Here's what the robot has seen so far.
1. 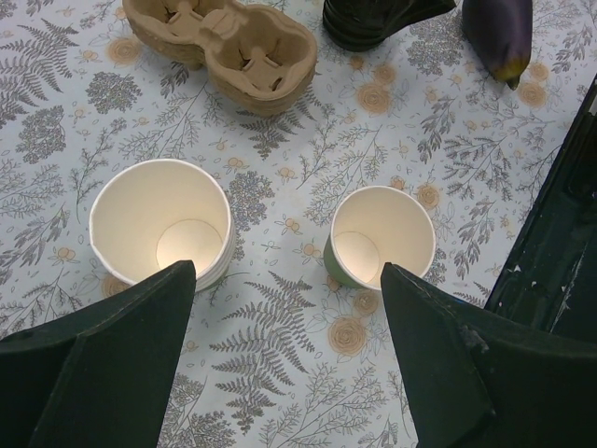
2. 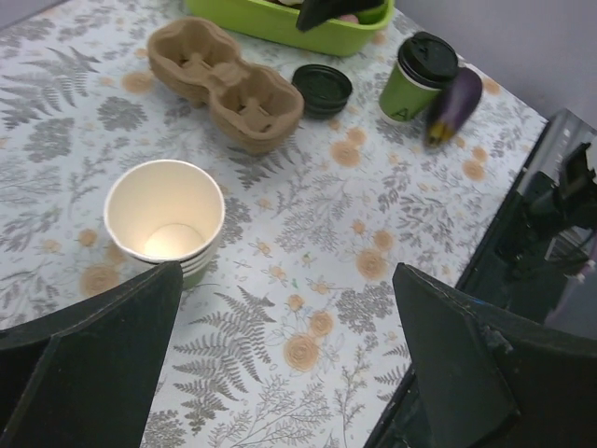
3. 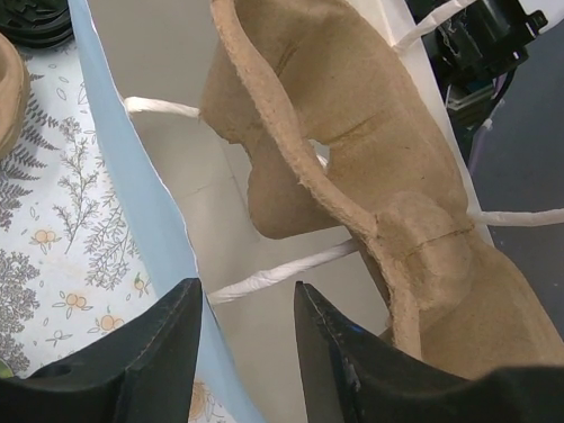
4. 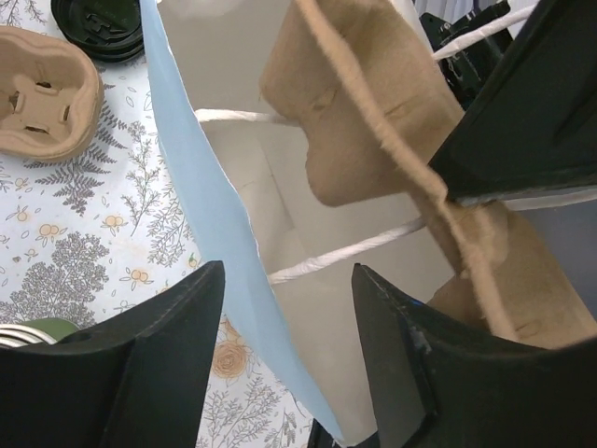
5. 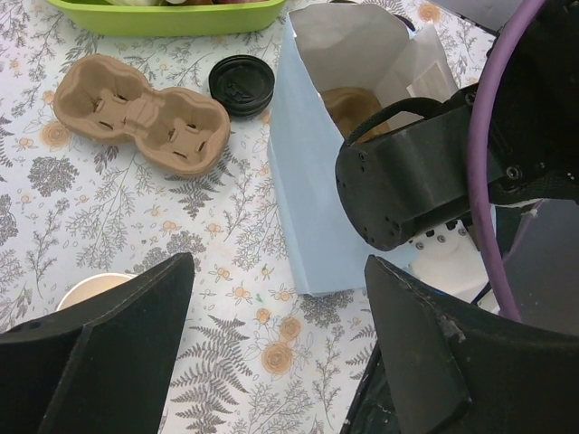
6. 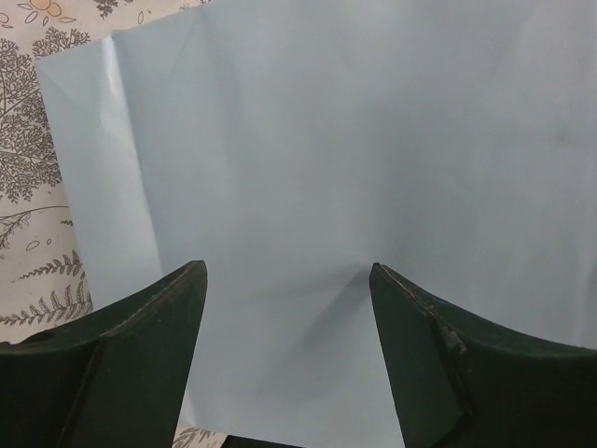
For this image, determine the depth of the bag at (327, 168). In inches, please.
6.1 in
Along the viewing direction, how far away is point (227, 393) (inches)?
7.3 in
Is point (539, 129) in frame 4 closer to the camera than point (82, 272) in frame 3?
Yes
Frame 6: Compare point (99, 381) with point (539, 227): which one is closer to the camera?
Point (99, 381)
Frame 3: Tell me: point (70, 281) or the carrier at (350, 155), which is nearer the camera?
The carrier at (350, 155)
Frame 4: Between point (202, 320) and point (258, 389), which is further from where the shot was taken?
Point (258, 389)
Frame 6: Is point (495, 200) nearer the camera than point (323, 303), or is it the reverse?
Point (495, 200)
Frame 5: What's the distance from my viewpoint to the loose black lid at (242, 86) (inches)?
20.0 in
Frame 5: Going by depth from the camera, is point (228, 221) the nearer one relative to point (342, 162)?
No
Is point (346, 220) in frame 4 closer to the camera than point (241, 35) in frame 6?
No
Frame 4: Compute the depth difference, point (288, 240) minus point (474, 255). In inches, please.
13.0 in
